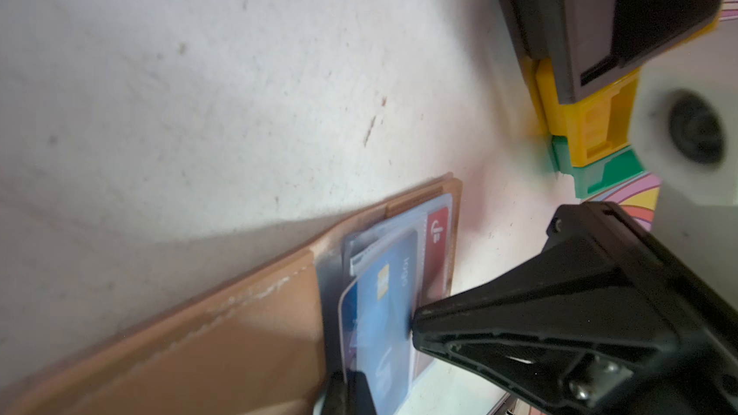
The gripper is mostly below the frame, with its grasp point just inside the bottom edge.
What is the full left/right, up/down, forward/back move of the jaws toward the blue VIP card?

12mm to the right, 20mm up, 17mm forward.

